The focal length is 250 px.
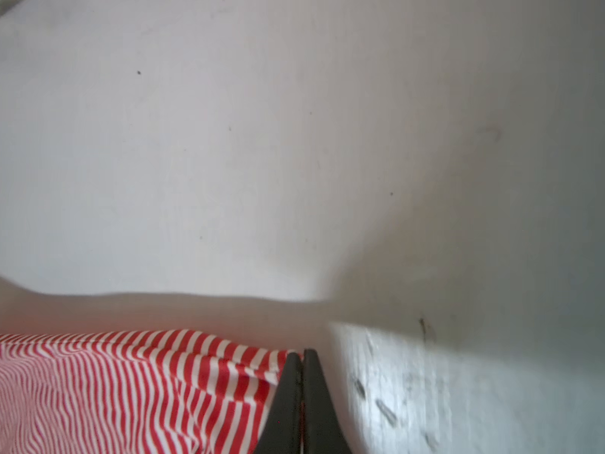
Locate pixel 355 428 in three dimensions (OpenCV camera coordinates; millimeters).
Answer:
(23, 81, 111)

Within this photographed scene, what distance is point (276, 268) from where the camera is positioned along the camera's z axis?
0.115 m

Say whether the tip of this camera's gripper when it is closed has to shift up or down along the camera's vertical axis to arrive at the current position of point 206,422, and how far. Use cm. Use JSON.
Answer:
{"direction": "down", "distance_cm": 5.0}

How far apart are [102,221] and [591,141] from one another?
0.745 feet

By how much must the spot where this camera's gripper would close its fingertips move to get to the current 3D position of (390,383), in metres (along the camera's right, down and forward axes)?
(0.037, 0.009, 0.006)

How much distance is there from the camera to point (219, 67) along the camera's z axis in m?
0.113

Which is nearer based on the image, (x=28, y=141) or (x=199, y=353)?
(x=199, y=353)

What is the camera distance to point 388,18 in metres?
0.085

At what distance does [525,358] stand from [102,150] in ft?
0.726

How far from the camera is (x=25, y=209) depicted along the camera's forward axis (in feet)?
0.644

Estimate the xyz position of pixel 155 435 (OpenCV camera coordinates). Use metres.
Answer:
(-0.092, 0.122, 0.160)

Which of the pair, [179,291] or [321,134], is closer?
[321,134]

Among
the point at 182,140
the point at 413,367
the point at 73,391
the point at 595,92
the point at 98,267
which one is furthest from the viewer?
the point at 73,391

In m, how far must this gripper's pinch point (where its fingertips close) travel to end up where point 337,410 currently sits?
0.037

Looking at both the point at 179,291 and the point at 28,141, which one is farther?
the point at 28,141

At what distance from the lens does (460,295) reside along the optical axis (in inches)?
3.46

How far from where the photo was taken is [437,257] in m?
0.089

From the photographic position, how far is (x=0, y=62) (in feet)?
0.606

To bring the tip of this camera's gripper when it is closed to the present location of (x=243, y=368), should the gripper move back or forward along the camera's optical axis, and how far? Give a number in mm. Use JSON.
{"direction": "forward", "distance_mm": 27}

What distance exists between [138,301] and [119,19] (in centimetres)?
14.9

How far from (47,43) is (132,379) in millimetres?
209

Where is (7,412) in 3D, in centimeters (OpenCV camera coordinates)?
(-29.0, 17.0, 25.1)

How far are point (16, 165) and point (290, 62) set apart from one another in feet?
0.778

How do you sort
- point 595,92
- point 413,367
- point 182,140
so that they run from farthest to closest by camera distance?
point 182,140 > point 413,367 > point 595,92

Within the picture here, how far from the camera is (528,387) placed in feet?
0.276

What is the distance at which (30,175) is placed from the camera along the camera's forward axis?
0.187 meters

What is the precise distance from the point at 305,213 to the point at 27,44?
0.228m
